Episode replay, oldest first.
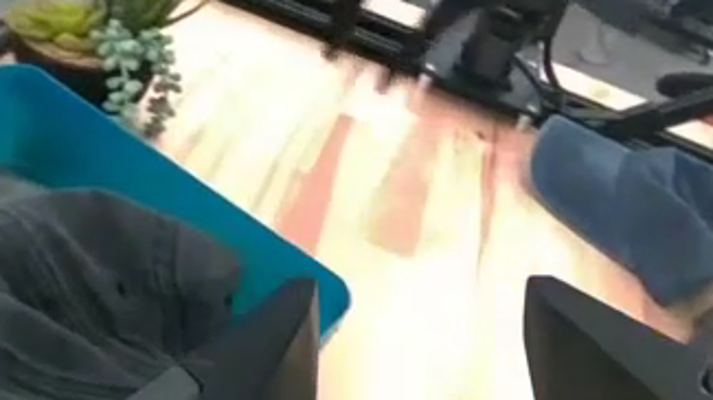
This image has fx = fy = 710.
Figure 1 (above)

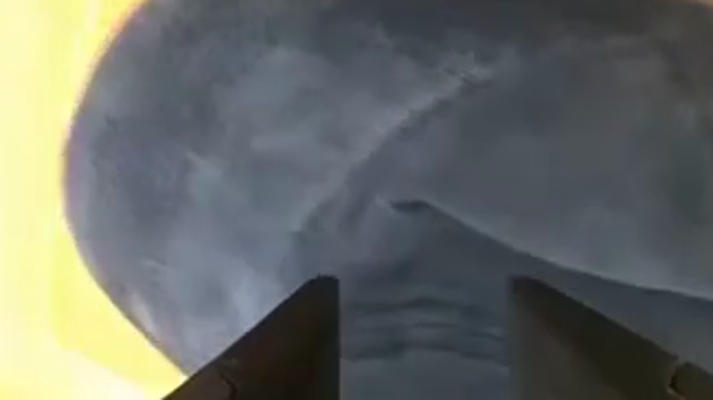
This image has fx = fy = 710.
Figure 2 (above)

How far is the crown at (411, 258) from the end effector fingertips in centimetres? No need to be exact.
1 cm
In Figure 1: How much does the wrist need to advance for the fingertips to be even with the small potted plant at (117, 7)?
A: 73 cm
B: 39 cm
B
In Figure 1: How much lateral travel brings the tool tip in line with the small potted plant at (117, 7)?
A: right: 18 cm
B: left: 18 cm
B
